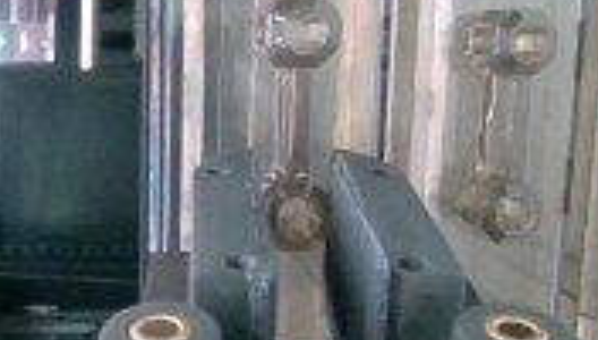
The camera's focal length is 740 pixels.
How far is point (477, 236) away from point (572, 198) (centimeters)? 3.2 cm.
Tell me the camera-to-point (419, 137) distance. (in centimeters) 10.1 cm.
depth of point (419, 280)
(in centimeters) 7.7 cm.
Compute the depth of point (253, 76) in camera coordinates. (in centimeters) 9.6 cm.
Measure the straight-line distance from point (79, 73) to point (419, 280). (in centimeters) 136.3 cm.
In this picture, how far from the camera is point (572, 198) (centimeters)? 12.4 cm.
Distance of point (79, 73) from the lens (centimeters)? 135.6 cm.
